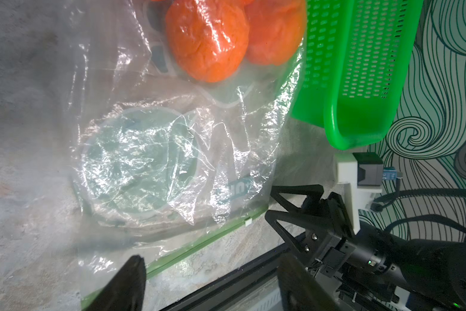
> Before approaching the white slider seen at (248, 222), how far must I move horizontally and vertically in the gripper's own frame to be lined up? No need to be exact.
0.06 m right, 0.15 m down
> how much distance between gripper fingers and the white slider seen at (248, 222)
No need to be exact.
0.23 m
